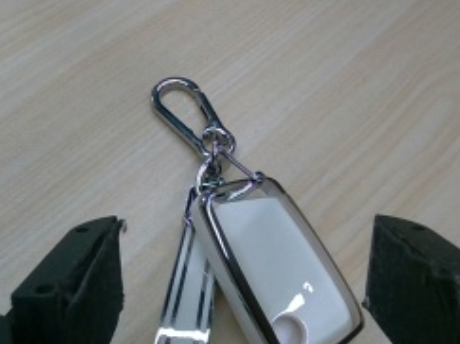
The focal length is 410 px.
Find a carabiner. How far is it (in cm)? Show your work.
Location: (214, 133)
Edges: (159, 82), (232, 154)
Size in the image = sqrt((232 - 159)^2 + (154 - 82)^2) = 103 px
Real size ≈ 4.5 cm
Depth = focal length * real size / size in the image = 410 * 4.5 / 103 = 17.9 cm
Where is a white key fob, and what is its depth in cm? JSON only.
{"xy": [290, 297], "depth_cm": 13.5}
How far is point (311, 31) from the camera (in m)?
0.202
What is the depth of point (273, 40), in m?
0.197
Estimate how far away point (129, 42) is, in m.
0.186
